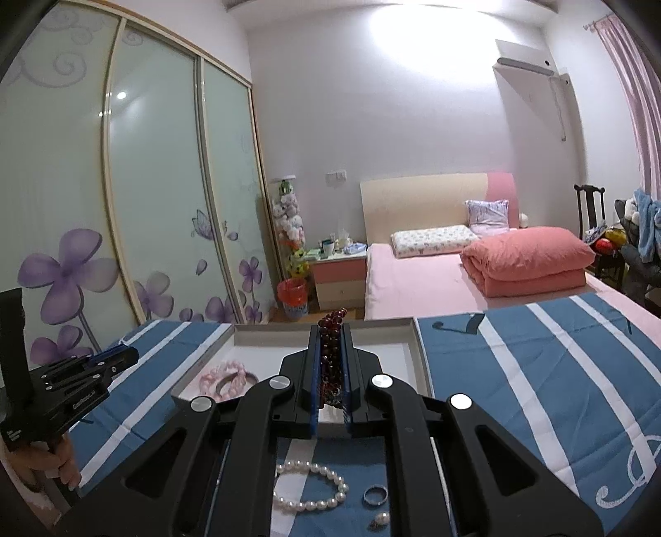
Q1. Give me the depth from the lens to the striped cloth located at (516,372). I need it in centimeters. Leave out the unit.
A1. 25.1

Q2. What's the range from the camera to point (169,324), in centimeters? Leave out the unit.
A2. 57.5

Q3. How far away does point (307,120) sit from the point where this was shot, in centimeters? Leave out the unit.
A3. 206.9

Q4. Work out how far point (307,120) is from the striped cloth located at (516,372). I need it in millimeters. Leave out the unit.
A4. 2401

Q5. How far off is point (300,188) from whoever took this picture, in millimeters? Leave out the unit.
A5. 2260

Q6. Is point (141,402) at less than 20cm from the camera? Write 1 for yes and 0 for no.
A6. 0

